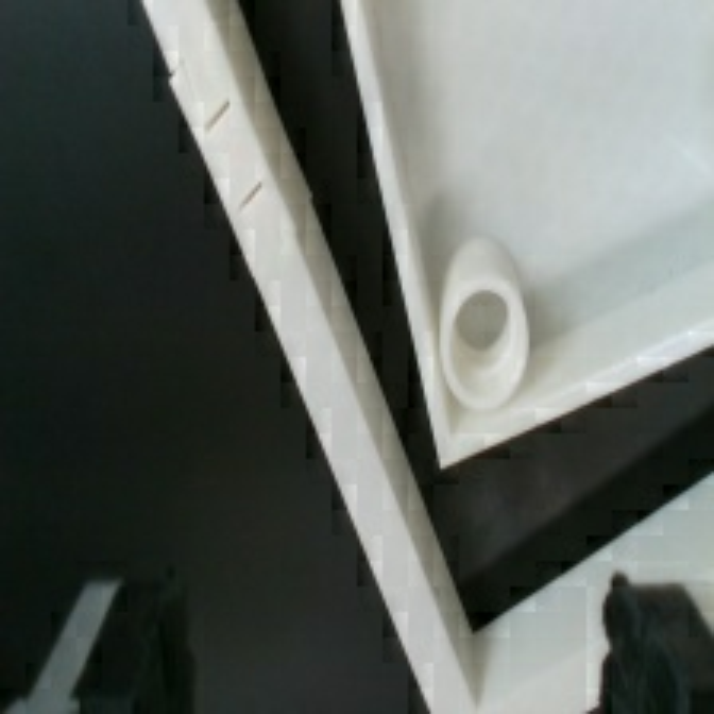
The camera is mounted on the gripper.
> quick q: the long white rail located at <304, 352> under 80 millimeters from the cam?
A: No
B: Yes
A
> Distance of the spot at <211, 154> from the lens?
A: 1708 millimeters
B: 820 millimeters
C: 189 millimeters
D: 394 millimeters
C
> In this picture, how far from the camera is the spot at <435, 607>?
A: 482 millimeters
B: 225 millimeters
B
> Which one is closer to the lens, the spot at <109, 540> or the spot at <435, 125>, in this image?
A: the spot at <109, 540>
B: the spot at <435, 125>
B
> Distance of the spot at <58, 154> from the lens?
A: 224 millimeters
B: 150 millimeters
A
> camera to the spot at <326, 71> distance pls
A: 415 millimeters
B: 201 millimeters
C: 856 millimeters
B
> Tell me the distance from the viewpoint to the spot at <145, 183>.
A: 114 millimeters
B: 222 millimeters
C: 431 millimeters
B
